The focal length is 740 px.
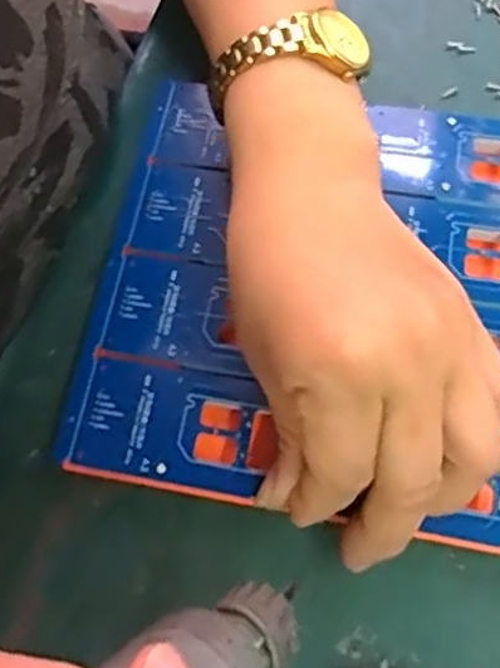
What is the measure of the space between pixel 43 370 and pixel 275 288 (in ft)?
0.44

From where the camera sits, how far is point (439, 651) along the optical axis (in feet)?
0.92

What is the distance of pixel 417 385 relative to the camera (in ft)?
0.71

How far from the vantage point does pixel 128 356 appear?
294 mm

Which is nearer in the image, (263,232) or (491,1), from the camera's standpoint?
(263,232)

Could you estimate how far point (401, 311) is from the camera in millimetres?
214

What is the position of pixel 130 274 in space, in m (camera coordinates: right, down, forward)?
(-0.048, -0.025, 0.301)

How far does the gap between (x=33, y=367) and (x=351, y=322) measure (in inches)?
6.34

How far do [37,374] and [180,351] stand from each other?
66mm

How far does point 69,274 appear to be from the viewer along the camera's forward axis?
0.32 metres

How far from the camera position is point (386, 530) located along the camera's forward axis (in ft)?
0.80

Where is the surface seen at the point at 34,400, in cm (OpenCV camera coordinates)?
(-8.5, 2.3, 31.5)

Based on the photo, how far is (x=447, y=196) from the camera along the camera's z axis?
0.961 feet

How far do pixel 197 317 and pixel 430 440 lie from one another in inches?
4.23

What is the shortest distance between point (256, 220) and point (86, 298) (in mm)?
115

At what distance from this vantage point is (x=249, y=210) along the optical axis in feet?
0.78

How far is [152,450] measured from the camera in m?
0.29

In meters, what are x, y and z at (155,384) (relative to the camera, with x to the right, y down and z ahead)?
(-0.035, 0.016, 0.290)
